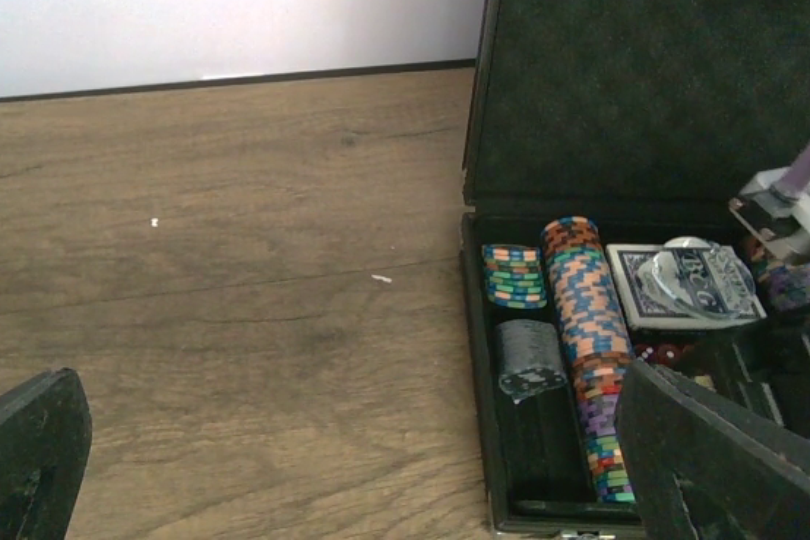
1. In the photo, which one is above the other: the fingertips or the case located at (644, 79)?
The case located at (644, 79) appears above the fingertips in the photo.
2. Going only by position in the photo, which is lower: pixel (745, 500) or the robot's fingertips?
Pixel (745, 500) is lower in the photo.
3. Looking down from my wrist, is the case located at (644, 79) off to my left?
nope
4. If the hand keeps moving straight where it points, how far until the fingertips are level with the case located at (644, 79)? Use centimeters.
Estimated 30.0cm.
